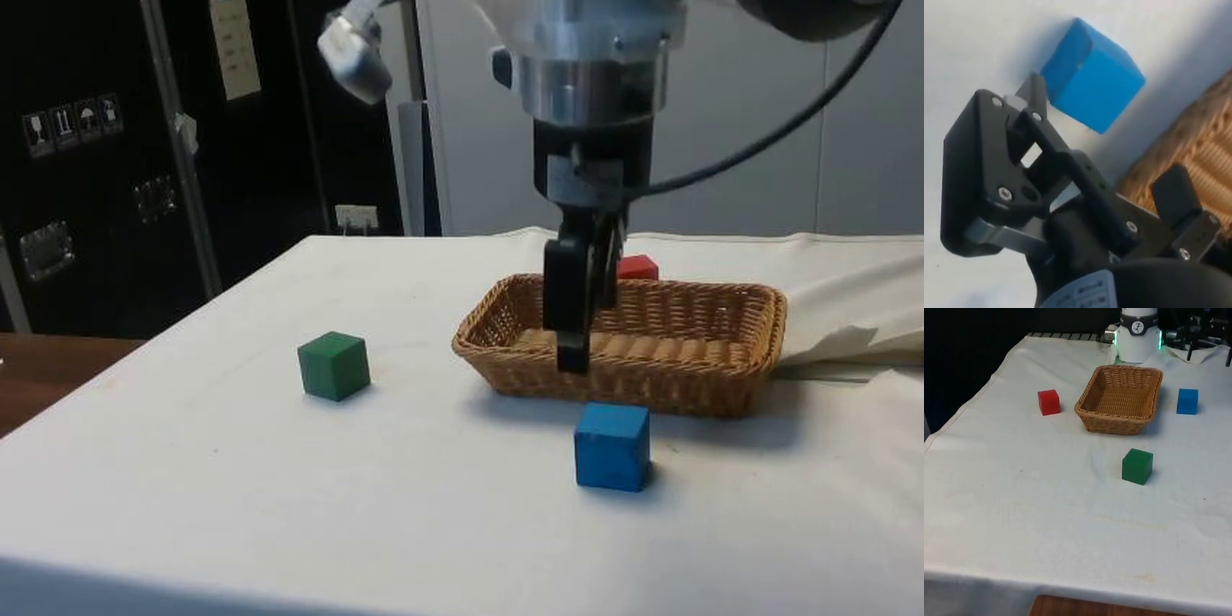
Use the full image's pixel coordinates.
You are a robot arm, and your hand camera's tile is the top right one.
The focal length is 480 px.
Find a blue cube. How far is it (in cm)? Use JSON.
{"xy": [1095, 75], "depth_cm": 32.3}
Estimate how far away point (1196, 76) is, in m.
0.393
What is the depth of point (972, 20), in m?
0.337
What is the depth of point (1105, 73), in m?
0.324
